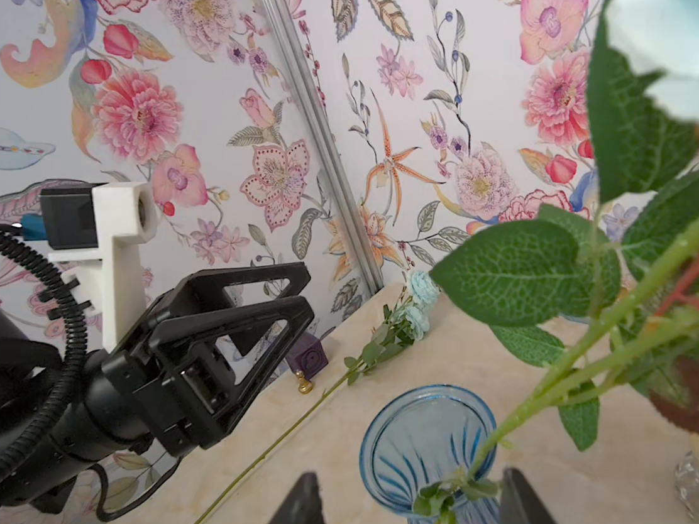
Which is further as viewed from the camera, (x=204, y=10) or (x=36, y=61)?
(x=204, y=10)

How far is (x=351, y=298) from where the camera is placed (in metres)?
1.023

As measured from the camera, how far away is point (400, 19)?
0.644 metres

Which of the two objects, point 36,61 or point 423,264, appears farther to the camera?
point 423,264

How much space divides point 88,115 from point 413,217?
0.537 metres

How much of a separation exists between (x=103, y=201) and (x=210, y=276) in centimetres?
8.5

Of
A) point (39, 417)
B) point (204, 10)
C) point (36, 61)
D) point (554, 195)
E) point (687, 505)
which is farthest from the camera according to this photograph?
point (204, 10)

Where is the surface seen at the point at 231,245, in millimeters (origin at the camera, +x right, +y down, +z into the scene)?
(-214, -29, 829)

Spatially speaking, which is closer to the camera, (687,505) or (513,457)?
(687,505)

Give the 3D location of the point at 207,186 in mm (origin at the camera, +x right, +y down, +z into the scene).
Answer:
(-244, -126, 792)

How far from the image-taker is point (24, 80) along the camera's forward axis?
2.069ft

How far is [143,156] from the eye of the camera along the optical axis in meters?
0.728

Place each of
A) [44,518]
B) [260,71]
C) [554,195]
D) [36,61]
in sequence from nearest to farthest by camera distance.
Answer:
[554,195]
[36,61]
[44,518]
[260,71]

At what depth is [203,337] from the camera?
24.5 cm

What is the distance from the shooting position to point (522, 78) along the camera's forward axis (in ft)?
1.759

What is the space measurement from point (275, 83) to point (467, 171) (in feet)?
1.386

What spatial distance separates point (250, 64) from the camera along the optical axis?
32.17 inches

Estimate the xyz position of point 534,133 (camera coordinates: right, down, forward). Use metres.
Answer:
(0.259, -0.168, 0.555)

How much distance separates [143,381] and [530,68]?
0.533m

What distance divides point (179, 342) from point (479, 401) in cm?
20.9

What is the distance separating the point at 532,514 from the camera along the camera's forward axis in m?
0.077

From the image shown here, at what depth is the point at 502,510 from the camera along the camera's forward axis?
3.60 inches

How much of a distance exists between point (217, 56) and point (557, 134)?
590 millimetres
